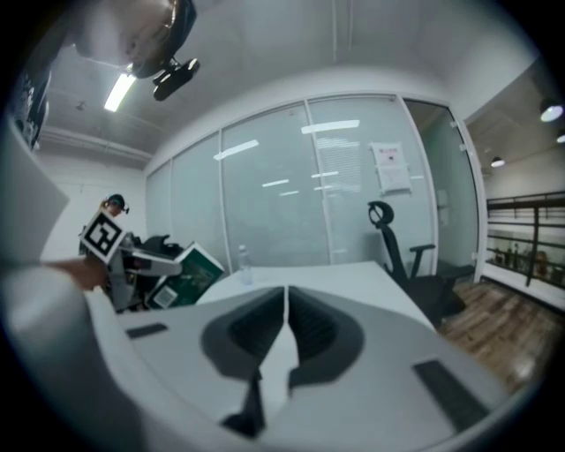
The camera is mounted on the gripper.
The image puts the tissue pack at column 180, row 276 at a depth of twenty centimetres.
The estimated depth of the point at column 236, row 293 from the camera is sixty-three centimetres.
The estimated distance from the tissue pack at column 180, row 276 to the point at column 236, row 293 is fifty-one centimetres.
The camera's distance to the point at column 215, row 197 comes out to one hundred forty-five centimetres.
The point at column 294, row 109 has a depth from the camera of one hundred seventeen centimetres.
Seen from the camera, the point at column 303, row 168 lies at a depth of one hundred eighteen centimetres.
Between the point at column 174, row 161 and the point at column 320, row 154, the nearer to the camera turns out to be the point at column 320, row 154.
